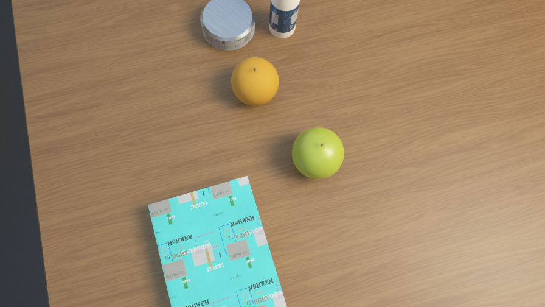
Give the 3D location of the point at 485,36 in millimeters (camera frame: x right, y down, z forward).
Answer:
(357, -196, 693)

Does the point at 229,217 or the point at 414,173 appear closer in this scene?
the point at 229,217

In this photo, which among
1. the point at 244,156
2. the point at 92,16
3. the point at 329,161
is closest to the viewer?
the point at 329,161

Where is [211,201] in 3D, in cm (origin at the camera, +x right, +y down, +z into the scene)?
(-8.3, 6.5, 55.9)

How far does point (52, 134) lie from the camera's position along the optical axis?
1.998 ft

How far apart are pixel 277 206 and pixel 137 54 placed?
327 mm

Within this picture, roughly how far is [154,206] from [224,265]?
0.400 feet

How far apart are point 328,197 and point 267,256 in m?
0.13

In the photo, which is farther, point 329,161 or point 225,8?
point 225,8

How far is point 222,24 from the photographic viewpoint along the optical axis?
2.090ft

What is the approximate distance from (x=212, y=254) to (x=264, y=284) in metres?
0.08

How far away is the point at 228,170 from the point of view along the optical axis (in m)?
0.60

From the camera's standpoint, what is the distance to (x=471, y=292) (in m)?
0.57

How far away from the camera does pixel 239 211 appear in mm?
557

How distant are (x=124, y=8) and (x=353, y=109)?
40.7cm

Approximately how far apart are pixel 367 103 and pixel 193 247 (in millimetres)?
339

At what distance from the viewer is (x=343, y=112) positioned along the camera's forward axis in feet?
2.10

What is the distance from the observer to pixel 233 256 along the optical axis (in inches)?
21.25

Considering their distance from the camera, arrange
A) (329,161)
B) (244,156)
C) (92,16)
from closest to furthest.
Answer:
1. (329,161)
2. (244,156)
3. (92,16)

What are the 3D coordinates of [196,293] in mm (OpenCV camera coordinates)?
(-97, 178, 524)

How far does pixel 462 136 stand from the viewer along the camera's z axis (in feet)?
2.09

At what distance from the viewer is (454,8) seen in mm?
707
